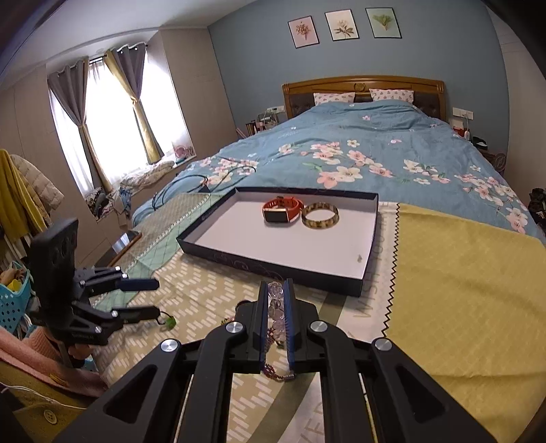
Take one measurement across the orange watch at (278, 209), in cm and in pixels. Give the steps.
Real size ≈ 6.7 cm
Edge pixels: (262, 209), (301, 209)
Apparent size = 301 − 262 = 39 px
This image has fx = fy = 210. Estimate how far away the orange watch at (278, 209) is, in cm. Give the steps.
Distance from the camera = focal length × real size ÷ apparent size = 210 × 6.7 ÷ 39 = 36.1 cm
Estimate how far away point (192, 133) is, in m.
2.252
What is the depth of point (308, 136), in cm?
94.9
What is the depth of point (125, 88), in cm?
154.2
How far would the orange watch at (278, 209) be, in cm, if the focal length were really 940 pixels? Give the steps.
Distance from the camera = focal length × real size ÷ apparent size = 940 × 6.7 ÷ 39 = 161.5 cm
